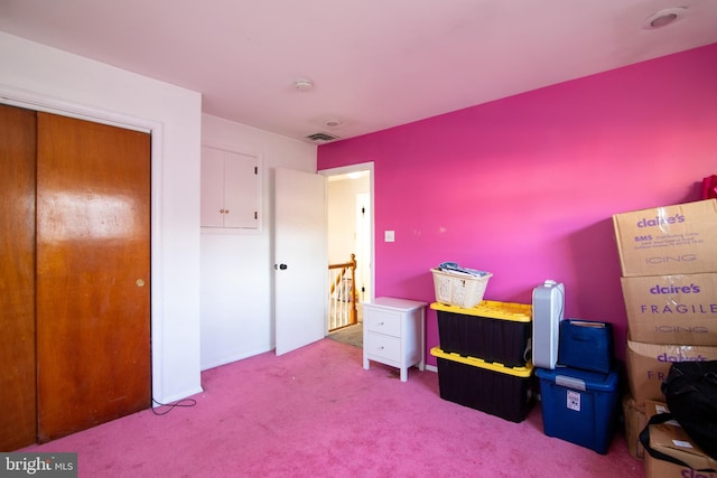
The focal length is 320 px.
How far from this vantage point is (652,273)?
6.13ft

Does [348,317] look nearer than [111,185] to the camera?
No

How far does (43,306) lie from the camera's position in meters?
2.03

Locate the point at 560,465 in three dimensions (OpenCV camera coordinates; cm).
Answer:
(115, 129, 184)

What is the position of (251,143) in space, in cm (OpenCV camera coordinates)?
(-116, -103, 348)

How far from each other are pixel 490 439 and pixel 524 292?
115cm

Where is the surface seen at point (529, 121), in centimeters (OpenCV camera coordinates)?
(139, -96, 262)

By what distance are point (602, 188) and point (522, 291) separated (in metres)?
0.95

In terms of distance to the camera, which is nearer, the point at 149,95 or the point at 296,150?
the point at 149,95

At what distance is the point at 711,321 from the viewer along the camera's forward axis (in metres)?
1.72

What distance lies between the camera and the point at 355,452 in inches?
77.0

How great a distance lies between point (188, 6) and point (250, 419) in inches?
101

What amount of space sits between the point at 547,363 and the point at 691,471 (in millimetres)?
750

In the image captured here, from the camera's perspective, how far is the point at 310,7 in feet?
5.39

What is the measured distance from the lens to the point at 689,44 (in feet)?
6.54

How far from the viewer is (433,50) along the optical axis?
203 cm

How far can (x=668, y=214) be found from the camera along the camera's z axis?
185 cm

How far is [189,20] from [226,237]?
6.51 ft

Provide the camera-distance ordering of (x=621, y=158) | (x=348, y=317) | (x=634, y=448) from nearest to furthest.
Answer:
(x=634, y=448) < (x=621, y=158) < (x=348, y=317)

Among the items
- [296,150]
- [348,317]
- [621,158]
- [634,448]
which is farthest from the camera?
[348,317]

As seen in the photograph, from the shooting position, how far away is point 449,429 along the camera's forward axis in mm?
2205

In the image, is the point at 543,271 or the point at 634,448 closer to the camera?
the point at 634,448

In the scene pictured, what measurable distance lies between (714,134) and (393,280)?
2595 millimetres
